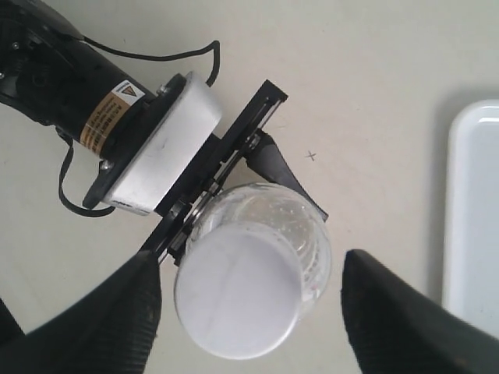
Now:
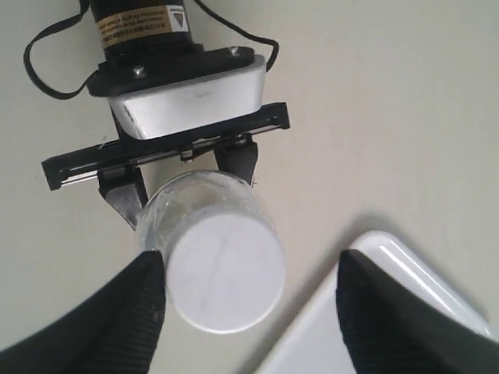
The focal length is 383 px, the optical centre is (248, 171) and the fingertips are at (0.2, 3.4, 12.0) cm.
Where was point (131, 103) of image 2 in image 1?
[117, 194]
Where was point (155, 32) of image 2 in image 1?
[118, 117]
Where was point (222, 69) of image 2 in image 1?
[164, 112]
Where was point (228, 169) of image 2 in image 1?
[260, 172]
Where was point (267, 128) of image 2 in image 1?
[271, 111]
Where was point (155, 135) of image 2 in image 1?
[157, 202]
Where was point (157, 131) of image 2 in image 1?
[155, 198]
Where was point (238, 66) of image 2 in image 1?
[174, 99]
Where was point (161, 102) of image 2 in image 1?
[136, 176]
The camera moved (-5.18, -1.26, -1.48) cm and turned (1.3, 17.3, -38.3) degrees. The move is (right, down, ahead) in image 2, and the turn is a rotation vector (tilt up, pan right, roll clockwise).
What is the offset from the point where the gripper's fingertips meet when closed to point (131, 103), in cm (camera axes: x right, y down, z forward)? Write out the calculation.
Match in image 1: (117, 194)
Lens distortion: small
With the camera's turn undone = (117, 194) rotated by (-1.3, -17.3, 38.3) degrees = (-8, 65)
Shift in x = -8 − 131 = -139 px
Pixels from centre = -8 − 248 = -256 px
Depth = (focal length × move right − pixels from centre × move ahead) / shift = (383 × (-5.18) − (-256) × (-1.48)) / (-139) = (-1983.94 − 378.88) / (-139) = -2362.82 / (-139) = 17.0 cm
Right of the camera = (x − centre x) × depth / focal length = (131 − 248) × 17.0 / 383 = -5.2 cm
Down from the camera = (y − centre y) × depth / focal length = (103 − 171) × 17.0 / 383 = -3.0 cm
Offset = (right, down, depth) − fingertips = (-5.2, -3.0, 17.0) − (0.2, 3.4, 12.0) = (-5.4, -6.4, 5.0) cm
Between the fingers? no
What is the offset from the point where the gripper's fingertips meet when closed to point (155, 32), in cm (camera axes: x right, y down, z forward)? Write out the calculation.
Match in image 1: (118, 117)
Lens distortion: small
With the camera's turn undone = (118, 117) rotated by (-1.3, -17.3, 38.3) degrees = (53, -1)
Shift in x = 53 − 155 = -102 px
Pixels from centre = 53 − 248 = -195 px
Depth = (focal length × move right − pixels from centre × move ahead) / shift = (383 × (-5.18) − (-195) × (-1.48)) / (-102) = (-1983.94 − 288.6) / (-102) = -2272.54 / (-102) = 22.3 cm
Right of the camera = (x − centre x) × depth / focal length = (155 − 248) × 22.3 / 383 = -5.4 cm
Down from the camera = (y − centre y) × depth / focal length = (32 − 171) × 22.3 / 383 = -8.1 cm
Offset = (right, down, depth) − fingertips = (-5.4, -8.1, 22.3) − (0.2, 3.4, 12.0) = (-5.6, -11.5, 10.3) cm
Between the fingers? no
